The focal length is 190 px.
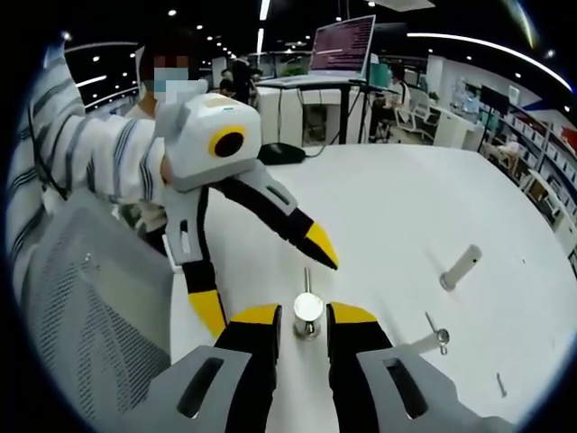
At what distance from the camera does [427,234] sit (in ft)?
0.778

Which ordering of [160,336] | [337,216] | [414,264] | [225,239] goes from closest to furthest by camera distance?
[160,336] → [414,264] → [225,239] → [337,216]

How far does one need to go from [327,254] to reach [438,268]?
0.523 feet

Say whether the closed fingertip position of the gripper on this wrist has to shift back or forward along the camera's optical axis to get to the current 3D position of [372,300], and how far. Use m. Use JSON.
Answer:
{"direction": "forward", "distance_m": 0.050}

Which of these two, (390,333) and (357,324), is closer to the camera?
(357,324)

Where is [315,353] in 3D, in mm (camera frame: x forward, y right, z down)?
(140, 15, 117)

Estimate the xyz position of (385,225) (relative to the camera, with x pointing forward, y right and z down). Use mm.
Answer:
(254, 125, 6)

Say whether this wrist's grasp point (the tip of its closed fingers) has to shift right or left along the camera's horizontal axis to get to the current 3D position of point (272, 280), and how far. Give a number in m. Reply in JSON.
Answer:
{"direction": "left", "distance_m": 0.031}

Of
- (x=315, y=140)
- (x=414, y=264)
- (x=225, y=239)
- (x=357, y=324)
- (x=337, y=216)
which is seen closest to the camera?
(x=357, y=324)

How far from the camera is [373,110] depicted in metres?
1.833

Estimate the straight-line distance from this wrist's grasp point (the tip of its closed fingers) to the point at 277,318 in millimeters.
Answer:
39

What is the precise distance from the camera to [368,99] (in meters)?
1.504

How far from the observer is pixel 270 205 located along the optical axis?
160mm

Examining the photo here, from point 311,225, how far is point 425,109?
3.810 metres

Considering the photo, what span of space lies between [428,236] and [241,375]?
0.931 ft

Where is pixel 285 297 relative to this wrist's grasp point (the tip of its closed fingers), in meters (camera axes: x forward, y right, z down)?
(0.057, -0.017, 0.015)

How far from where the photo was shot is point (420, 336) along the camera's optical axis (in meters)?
0.138

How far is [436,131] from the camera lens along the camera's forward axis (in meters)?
2.367

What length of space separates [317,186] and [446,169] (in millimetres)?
400

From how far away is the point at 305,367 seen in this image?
0.130 m

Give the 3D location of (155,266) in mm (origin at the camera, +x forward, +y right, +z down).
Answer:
(181, -174, 56)

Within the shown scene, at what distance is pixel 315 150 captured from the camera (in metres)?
0.432

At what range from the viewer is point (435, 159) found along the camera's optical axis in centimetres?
44.3

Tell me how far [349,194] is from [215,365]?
295 millimetres

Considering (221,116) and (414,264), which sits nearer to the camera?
(221,116)

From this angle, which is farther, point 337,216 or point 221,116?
point 337,216

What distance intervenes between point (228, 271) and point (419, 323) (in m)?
0.219
